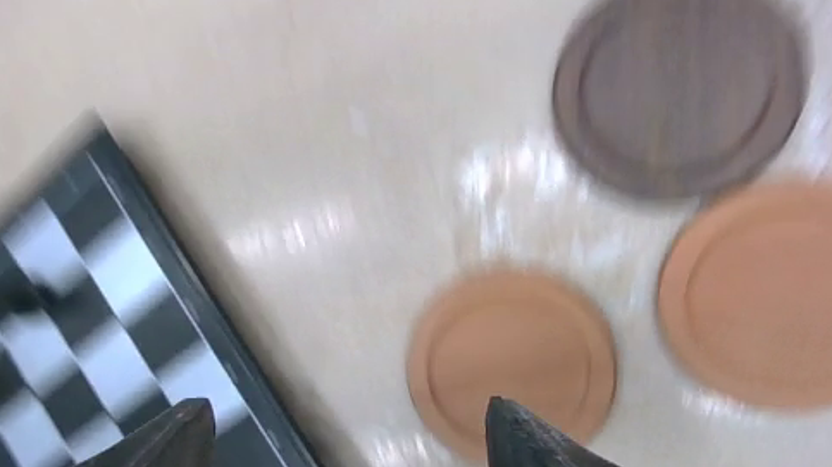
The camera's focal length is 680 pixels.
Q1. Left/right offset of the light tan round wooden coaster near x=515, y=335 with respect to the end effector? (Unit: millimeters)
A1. right by 70

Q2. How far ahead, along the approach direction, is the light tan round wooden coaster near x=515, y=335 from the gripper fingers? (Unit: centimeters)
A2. 10.4

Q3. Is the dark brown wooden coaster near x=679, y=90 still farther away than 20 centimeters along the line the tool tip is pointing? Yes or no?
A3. no

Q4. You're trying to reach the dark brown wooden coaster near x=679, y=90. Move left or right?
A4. right

